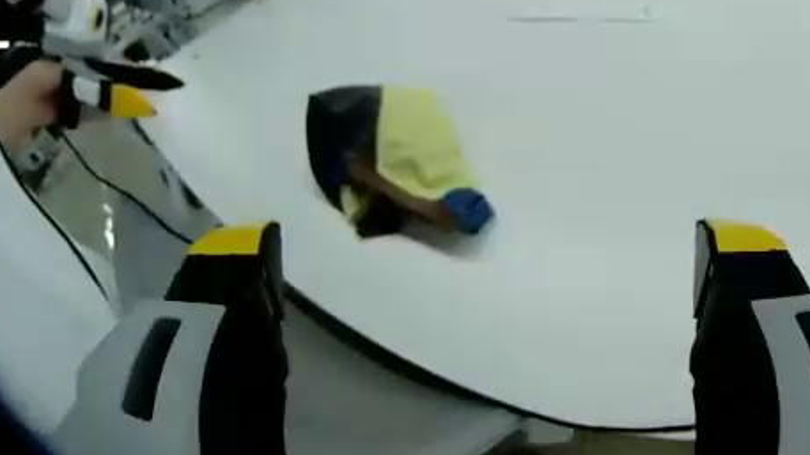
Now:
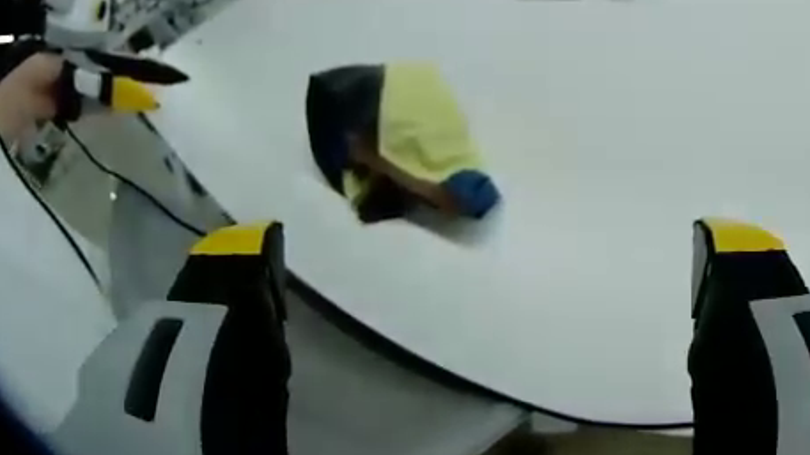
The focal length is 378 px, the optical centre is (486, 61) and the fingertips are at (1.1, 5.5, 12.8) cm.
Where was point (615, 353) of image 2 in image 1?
[612, 360]
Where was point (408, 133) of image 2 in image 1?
[405, 152]
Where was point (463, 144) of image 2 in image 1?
[459, 163]
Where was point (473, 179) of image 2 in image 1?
[469, 197]
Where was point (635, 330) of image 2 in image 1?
[631, 338]
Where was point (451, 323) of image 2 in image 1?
[447, 333]
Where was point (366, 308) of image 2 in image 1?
[362, 319]
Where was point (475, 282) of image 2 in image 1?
[471, 294]
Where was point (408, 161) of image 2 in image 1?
[405, 180]
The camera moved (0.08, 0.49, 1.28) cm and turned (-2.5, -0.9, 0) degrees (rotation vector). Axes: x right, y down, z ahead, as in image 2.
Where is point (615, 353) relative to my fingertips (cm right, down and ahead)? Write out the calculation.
In image 1: (612, 360)
Lens distortion: too large to triangulate
Estimated depth ≈ 19.0 cm
Right of the camera ≈ 8.9 cm
Down from the camera ≈ 20.1 cm
Offset = (right, down, depth) − fingertips = (8.9, 20.1, 19.0) − (1.1, 5.5, 12.8) = (7.8, 14.6, 6.2) cm
Would the fingertips close on that exact spot? no
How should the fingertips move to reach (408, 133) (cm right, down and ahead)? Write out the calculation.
In image 1: (405, 152)
Lens distortion: small
Corrected for the turn = (405, 152) rotated by (2.5, 0.9, 0) degrees = (412, 134)
Disparity in x = 412 − 408 = 4 px, too small to triangulate
Estimated depth ≈ 37.1 cm
Right of the camera ≈ -7.9 cm
Down from the camera ≈ 7.3 cm
Offset = (right, down, depth) − fingertips = (-7.9, 7.3, 37.1) − (1.1, 5.5, 12.8) = (-9.0, 1.8, 24.3) cm
Would the fingertips close on that exact spot? no
